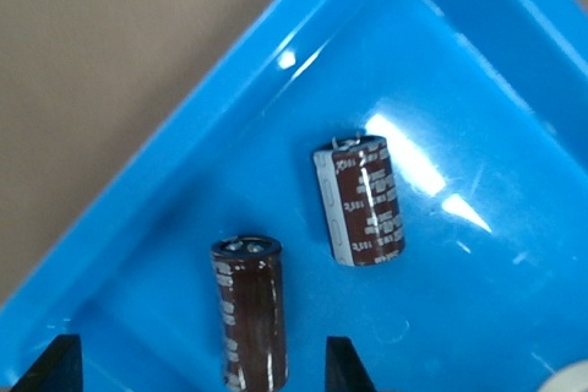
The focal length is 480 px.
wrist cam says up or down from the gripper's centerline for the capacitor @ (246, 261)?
up
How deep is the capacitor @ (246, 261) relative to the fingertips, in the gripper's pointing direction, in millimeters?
18
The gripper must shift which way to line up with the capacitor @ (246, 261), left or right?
right
